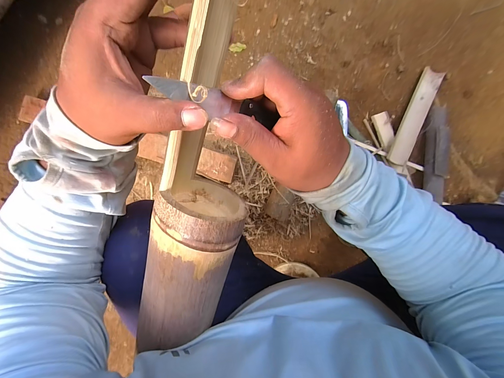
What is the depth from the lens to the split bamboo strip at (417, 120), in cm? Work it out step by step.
Edge pixels: (434, 71), (394, 164)
Real size across the line of sight ≈ 33.2 cm
Apparent size = √((434 - 394)² + (164 - 71)²) = 101 px
Focal length ≈ 240 px
Depth = focal length × real size / apparent size = 240 × 33.2 / 101 = 78.9 cm
